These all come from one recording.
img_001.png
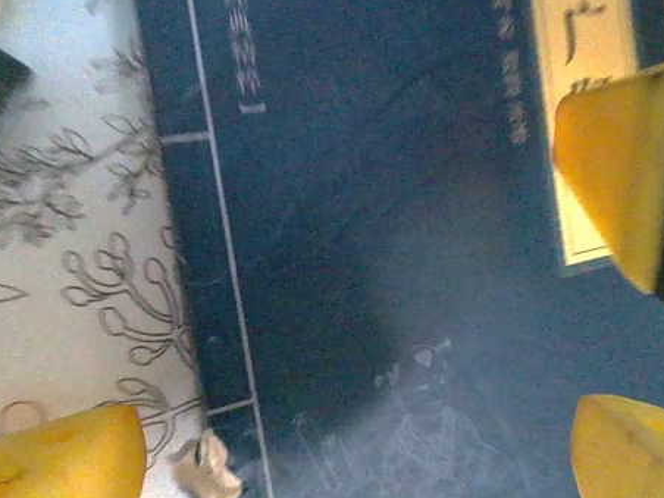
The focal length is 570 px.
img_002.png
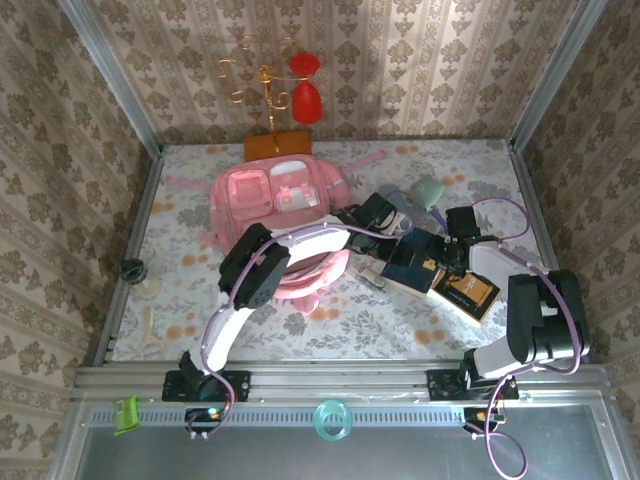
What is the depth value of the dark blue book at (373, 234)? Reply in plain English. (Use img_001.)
Estimated at 11.6 centimetres.
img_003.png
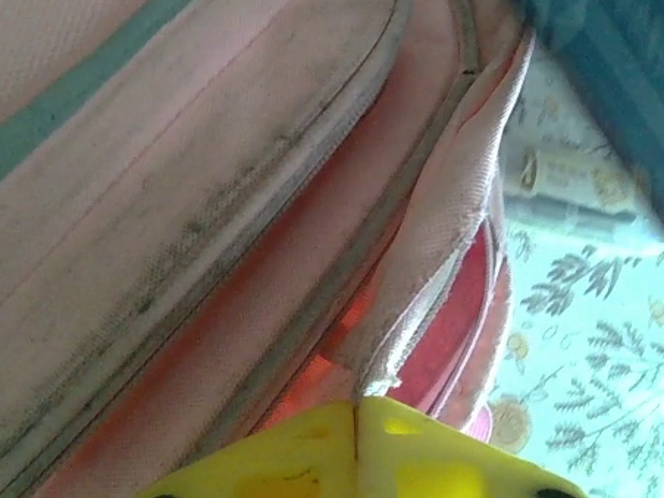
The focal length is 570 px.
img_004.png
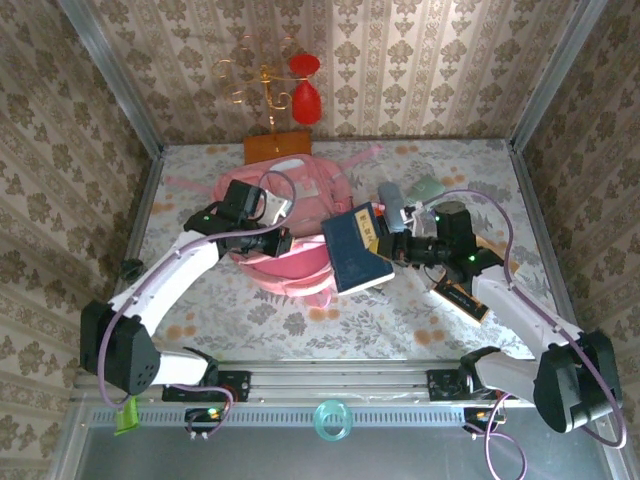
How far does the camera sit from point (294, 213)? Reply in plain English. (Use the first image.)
I'd say 11.0 centimetres.
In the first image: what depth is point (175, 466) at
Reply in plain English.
Estimated at 11.1 centimetres.
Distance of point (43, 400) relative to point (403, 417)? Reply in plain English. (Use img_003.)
I'd say 9.8 centimetres.
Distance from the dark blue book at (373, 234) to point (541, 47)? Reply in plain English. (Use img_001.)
About 6.1 centimetres, straight-line.
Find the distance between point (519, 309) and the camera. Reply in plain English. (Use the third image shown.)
The depth is 29.3 centimetres.
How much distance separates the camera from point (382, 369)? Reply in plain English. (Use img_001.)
It's 12.0 centimetres away.
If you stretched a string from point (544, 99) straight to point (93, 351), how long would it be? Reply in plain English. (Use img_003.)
It's about 26.3 centimetres.
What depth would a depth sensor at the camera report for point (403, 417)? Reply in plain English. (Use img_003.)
Point (403, 417) sits about 8.4 centimetres away.
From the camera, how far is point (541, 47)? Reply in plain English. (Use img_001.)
Approximately 13.0 centimetres.
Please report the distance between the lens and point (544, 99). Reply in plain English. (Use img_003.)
Depth: 30.7 centimetres.
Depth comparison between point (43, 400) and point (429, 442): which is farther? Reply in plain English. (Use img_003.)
Point (43, 400).
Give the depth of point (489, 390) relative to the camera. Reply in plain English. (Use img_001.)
12.9 centimetres.
